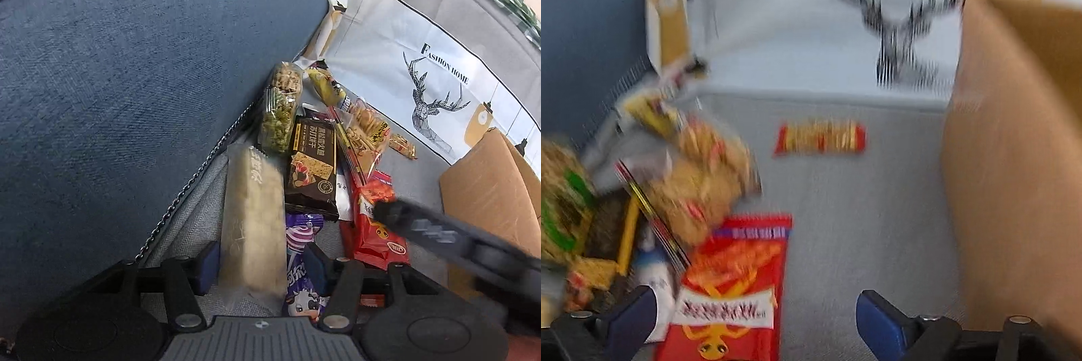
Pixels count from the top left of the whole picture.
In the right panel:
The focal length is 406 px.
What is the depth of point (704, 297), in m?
0.20
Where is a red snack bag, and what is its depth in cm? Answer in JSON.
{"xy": [728, 314], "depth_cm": 19.4}
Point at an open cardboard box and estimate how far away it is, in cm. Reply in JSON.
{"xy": [1048, 183], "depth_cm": 11.1}
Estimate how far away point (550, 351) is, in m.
0.08
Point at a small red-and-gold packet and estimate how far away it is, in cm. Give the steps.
Position in the image: (819, 139)
Opposite edges: (778, 138), (866, 136)
Size in pixels = √((866 − 778)² + (138 − 136)²) = 88 px
Actual size ≈ 6.7 cm
Depth = focal length × actual size / size in pixels = 406 × 6.7 / 88 = 30.9 cm
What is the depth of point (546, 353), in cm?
7.7
